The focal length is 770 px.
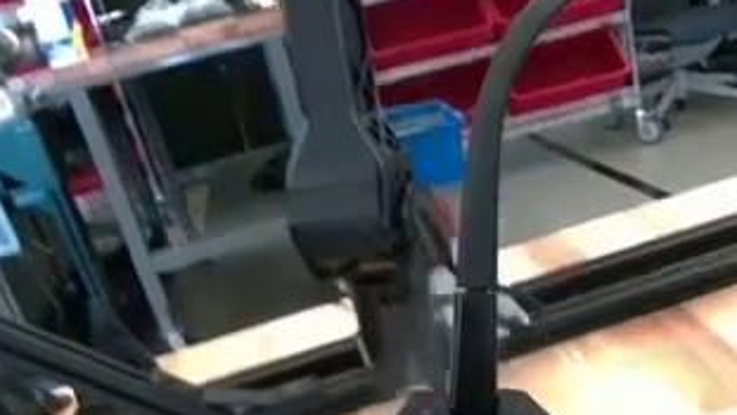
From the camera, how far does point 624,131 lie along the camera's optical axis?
3588 mm

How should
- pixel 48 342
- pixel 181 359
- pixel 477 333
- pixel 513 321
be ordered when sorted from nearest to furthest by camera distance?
1. pixel 477 333
2. pixel 48 342
3. pixel 513 321
4. pixel 181 359

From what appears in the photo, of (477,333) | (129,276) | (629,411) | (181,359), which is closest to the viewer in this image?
(477,333)

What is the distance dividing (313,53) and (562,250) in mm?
302

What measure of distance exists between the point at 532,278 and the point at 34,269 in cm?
207.7

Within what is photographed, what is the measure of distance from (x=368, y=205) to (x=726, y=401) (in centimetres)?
23.3

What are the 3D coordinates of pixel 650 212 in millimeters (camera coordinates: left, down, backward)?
(-257, 5, -688)

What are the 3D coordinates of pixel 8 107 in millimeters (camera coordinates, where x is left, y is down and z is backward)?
(1012, -274, -2217)

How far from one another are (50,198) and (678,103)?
2926mm

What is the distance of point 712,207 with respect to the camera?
2.172 feet

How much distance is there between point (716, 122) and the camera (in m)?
3.376

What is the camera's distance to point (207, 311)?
8.621ft

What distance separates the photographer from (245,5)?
2408 millimetres

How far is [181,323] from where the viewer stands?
8.464ft

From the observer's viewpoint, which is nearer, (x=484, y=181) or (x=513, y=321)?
(x=484, y=181)

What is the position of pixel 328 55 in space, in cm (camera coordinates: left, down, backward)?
(2.4, -9.0, -47.1)

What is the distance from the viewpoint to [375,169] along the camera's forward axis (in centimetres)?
45.4

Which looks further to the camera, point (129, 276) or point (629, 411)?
point (129, 276)

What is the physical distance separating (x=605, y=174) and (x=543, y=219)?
47.6 cm

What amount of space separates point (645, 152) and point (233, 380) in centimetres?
302.1

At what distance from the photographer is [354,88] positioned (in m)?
0.472

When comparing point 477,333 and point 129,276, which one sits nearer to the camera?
point 477,333

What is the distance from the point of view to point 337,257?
471mm
